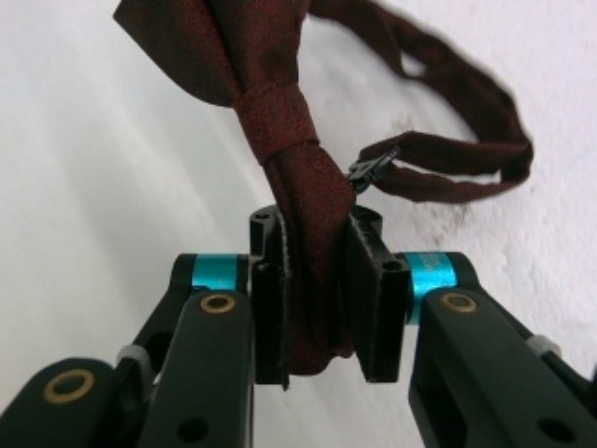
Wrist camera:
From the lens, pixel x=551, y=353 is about 2.6 inches away.
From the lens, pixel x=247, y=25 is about 3.7 inches away.
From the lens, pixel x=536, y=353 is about 2.6 inches away.
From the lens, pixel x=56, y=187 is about 6.4 inches away.
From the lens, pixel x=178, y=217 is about 6.3 inches away.
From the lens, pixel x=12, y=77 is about 7.1 inches away.
